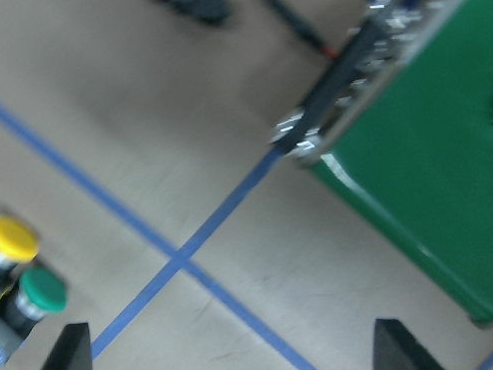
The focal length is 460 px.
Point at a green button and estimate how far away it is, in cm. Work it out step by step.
Location: (41, 286)
Edge pixels: (24, 273), (65, 307)
Size in the image = √((65 - 24)² + (307 - 273)²) = 53 px
Actual size ≈ 3.7 cm
Depth = focal length · actual size / size in the image = 460 · 3.7 / 53 = 32.1 cm
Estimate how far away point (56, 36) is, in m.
0.326
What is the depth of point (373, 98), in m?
0.267
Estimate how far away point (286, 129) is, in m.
0.271
